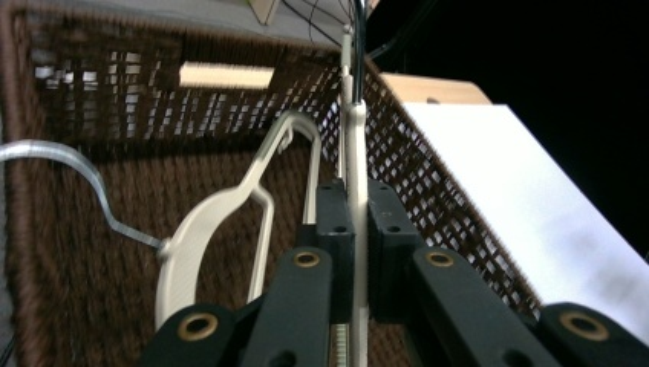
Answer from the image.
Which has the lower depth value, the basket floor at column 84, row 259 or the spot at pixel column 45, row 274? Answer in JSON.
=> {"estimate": "spot at pixel column 45, row 274"}
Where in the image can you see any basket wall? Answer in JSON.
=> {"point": [429, 184]}
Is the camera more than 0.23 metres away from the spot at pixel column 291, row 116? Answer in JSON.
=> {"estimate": true}
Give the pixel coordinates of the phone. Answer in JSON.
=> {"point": null}
